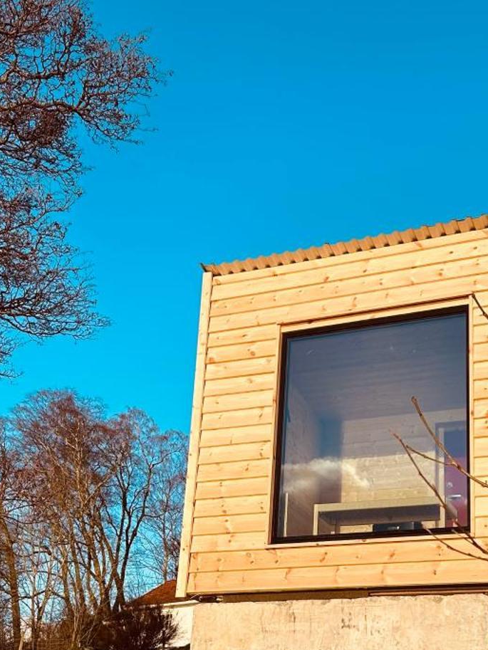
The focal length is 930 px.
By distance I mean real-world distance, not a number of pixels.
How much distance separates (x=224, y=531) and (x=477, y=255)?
10.3ft

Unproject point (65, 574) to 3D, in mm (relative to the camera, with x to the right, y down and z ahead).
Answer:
(-4172, 5817, 21127)

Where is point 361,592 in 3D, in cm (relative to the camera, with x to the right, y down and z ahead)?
(93, 211, 709)

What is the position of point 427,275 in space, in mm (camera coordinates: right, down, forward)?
(1544, -396, 7953)

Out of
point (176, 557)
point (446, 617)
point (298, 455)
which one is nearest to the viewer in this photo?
point (446, 617)

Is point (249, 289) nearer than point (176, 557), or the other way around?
point (249, 289)

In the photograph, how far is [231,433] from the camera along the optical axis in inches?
321

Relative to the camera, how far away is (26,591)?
21148mm

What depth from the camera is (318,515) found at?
7.53m

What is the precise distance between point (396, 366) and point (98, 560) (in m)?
15.7

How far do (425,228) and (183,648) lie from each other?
7.35 metres

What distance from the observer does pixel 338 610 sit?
23.1 feet

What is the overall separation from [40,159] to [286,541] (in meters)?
5.94

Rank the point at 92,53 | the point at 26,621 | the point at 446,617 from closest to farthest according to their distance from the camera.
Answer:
the point at 446,617 < the point at 92,53 < the point at 26,621

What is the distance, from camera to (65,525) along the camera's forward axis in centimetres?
2162

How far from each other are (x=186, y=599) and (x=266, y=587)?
0.83 m

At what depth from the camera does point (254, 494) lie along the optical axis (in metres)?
7.79

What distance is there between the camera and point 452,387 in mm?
7516

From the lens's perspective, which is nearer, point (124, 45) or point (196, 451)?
point (196, 451)

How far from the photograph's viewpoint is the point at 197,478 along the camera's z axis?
809 centimetres

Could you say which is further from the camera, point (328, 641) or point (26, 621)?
point (26, 621)

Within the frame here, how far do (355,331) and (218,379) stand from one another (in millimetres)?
1328

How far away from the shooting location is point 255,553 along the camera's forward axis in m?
7.55
